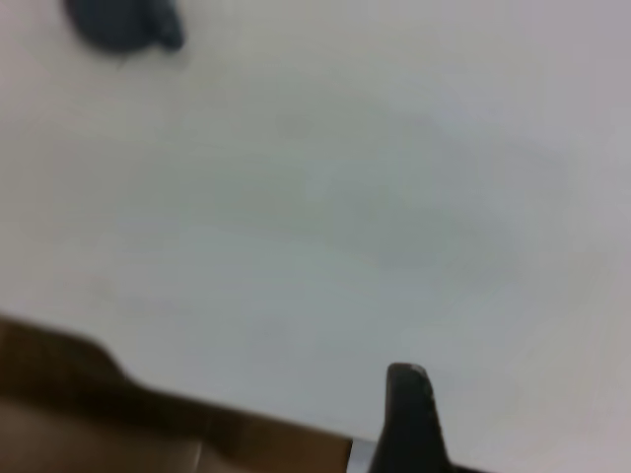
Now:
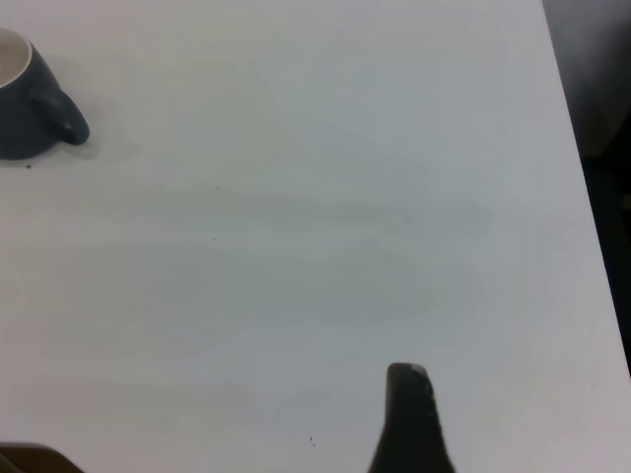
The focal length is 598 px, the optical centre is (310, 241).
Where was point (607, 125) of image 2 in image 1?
out of view
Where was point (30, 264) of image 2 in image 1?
[112, 159]
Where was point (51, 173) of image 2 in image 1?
[143, 72]
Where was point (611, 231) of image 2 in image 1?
out of view
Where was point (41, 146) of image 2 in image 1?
[138, 43]
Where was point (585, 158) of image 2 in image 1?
out of view
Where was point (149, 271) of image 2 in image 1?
[221, 188]
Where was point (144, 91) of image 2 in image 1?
[244, 2]
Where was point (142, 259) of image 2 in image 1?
[216, 175]
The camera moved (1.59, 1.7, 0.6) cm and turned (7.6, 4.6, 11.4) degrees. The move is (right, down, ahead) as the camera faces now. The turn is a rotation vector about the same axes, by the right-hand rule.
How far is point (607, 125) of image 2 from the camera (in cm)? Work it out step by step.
In image 1: out of view, so can't triangulate
Estimated depth ≈ 97.8 cm
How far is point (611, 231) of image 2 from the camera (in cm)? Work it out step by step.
In image 1: out of view, so can't triangulate
Estimated depth ≈ 76.4 cm
